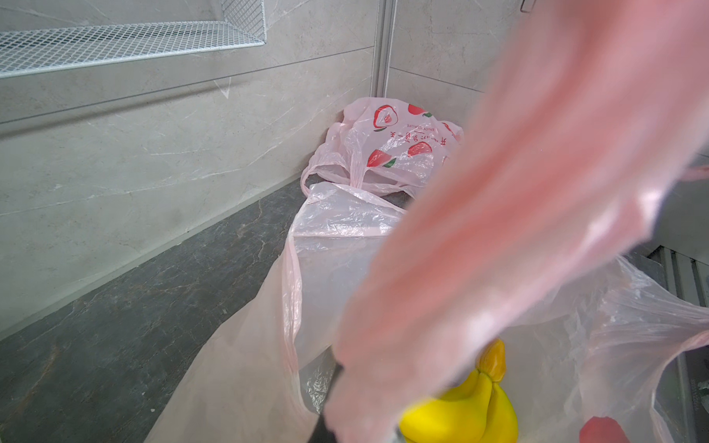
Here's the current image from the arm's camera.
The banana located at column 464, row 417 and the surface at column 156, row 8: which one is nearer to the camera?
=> The banana located at column 464, row 417.
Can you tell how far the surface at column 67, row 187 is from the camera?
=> Around 0.351 m.
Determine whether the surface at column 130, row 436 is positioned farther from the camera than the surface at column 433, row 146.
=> No.
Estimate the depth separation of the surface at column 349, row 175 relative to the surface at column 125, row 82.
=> Around 0.220 m.
